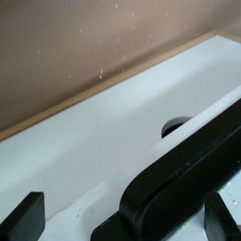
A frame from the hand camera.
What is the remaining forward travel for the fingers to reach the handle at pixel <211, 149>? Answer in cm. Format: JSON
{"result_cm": 2.6}
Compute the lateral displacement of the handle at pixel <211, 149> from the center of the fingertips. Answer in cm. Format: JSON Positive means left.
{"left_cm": -5.7}
